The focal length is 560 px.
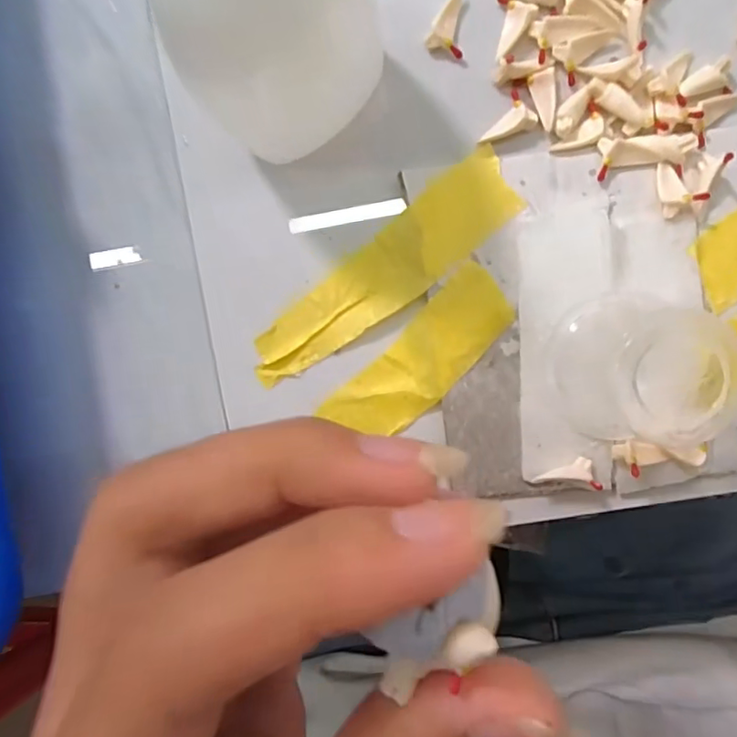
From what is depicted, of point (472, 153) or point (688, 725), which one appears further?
point (688, 725)

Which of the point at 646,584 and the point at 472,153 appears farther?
the point at 646,584

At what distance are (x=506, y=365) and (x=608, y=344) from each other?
2.7cm

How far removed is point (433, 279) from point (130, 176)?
0.287 feet

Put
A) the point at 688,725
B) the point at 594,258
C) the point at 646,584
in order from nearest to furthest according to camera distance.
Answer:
the point at 594,258 < the point at 688,725 < the point at 646,584

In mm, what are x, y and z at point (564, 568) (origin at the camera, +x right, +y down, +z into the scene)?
(115, 117, 325)

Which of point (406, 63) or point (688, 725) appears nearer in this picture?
point (406, 63)

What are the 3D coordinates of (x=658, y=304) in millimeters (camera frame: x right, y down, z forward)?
(74, -16, 142)

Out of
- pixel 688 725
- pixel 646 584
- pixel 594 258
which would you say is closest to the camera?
pixel 594 258

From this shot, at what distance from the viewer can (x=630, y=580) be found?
31.1 cm

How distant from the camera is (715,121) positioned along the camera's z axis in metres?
0.14

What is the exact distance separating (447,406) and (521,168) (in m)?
0.07

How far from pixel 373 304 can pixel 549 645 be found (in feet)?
0.74

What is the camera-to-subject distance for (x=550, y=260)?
0.471ft

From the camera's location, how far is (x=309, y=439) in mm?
84

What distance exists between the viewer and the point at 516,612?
30.6 centimetres

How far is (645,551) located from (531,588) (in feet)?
0.23

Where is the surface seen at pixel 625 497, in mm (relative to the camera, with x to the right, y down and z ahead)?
(71, 35, 152)

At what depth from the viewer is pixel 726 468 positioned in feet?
0.48

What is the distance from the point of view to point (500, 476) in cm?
15.2

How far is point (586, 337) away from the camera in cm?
14.4

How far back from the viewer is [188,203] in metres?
0.15

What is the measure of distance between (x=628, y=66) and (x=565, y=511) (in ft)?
0.38
